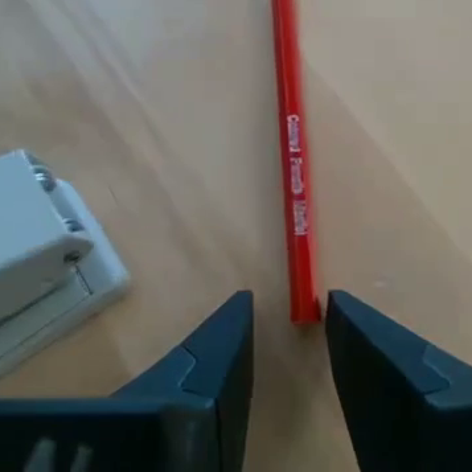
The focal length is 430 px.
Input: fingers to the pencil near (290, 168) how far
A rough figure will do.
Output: Around 4 centimetres
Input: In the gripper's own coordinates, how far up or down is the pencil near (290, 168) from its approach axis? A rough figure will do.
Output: Up 3 centimetres
